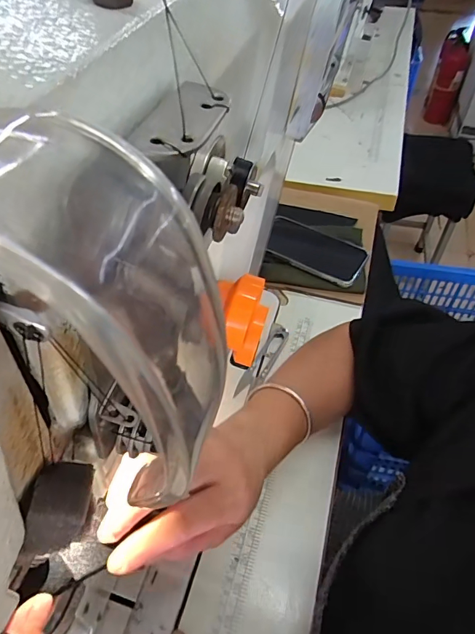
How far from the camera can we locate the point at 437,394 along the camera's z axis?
34.5 centimetres

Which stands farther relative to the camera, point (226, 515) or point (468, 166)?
point (468, 166)

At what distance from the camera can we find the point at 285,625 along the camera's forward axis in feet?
1.214

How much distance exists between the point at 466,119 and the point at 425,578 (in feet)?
7.796

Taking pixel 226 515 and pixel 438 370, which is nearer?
pixel 226 515

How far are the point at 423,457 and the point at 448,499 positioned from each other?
0.143 ft

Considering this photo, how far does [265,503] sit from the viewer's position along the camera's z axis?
0.438 m

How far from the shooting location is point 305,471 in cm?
45.5

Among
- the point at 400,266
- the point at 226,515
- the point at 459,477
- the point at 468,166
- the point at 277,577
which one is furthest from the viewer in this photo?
the point at 468,166

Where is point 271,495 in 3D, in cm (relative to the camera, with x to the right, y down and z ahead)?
(3.5, 18.3, 44.3)

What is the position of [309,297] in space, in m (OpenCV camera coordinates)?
(0.103, -0.028, 0.620)

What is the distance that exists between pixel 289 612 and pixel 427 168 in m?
1.341

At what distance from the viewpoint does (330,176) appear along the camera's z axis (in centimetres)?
84.1

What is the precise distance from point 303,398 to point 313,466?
0.364 ft

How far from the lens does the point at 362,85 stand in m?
1.117

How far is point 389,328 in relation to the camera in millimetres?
421

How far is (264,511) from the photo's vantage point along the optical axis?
1.417 feet

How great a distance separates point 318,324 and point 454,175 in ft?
3.402

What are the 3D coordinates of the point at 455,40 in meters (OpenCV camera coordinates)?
(1.127, -1.429, 2.235)

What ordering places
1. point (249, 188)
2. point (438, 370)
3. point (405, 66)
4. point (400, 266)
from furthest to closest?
point (405, 66) → point (400, 266) → point (438, 370) → point (249, 188)

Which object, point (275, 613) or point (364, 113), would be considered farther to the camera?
point (364, 113)

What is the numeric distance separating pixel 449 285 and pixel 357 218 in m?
0.357

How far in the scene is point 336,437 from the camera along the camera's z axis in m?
0.473
